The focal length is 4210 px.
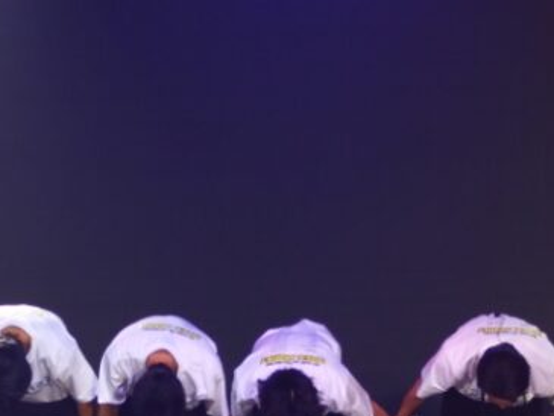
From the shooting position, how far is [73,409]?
17473 millimetres

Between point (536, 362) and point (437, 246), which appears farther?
point (437, 246)

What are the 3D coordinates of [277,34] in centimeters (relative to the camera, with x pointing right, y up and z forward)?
(0, 82, 1978)

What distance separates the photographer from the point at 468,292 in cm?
1971

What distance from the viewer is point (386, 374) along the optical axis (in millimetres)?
19853

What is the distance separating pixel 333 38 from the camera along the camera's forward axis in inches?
778

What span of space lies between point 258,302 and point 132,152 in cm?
92

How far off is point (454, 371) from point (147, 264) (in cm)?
397

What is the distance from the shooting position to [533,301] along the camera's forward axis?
19677 millimetres

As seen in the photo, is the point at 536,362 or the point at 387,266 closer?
the point at 536,362

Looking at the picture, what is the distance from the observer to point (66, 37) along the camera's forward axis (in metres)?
19.8

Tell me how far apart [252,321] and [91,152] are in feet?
3.59

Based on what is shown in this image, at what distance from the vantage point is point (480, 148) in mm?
19662

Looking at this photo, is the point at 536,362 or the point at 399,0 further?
the point at 399,0

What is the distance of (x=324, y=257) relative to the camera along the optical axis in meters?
19.8

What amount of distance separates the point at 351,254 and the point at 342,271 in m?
0.09

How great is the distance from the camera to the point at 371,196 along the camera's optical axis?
1976cm

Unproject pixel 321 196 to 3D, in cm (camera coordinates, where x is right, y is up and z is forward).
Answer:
(21, 5, 1980)

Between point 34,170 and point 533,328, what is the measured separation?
4.08 metres

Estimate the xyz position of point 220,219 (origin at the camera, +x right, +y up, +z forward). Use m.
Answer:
(-0.26, -0.05, 19.82)

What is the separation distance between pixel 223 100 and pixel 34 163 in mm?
937
